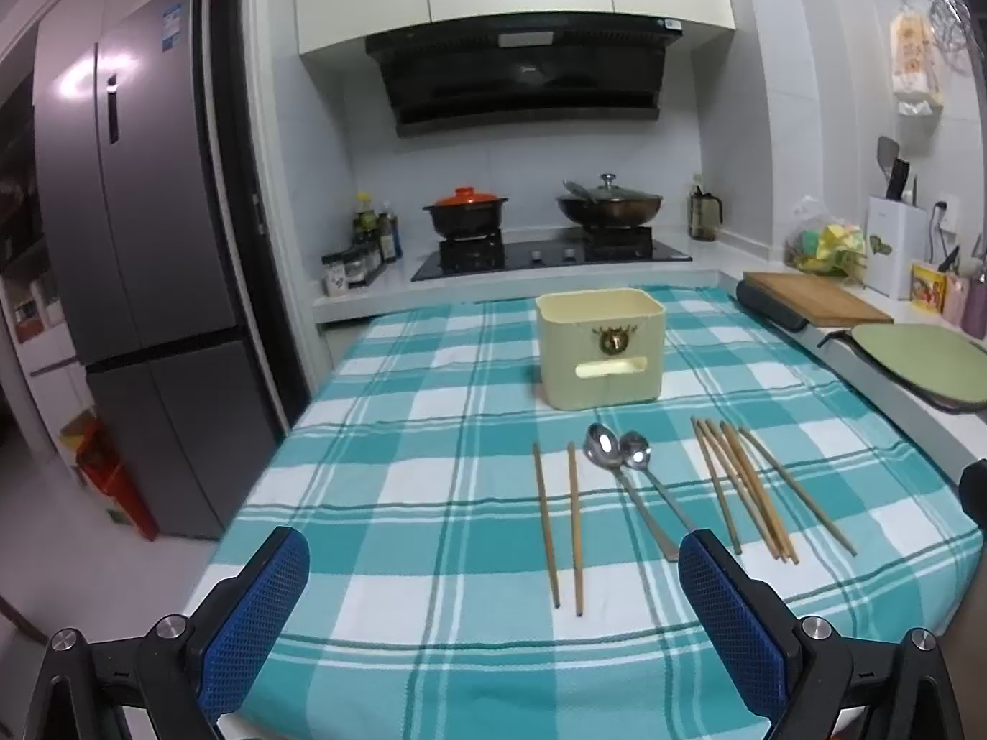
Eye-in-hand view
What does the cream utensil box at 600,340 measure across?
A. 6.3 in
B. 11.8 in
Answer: A. 6.3 in
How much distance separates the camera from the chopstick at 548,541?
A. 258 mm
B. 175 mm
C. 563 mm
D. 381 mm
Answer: D. 381 mm
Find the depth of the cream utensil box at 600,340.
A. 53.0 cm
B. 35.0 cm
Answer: A. 53.0 cm
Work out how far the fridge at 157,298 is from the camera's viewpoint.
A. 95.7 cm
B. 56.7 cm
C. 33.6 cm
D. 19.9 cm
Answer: A. 95.7 cm
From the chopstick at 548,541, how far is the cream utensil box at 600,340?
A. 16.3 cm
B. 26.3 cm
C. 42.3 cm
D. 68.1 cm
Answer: B. 26.3 cm
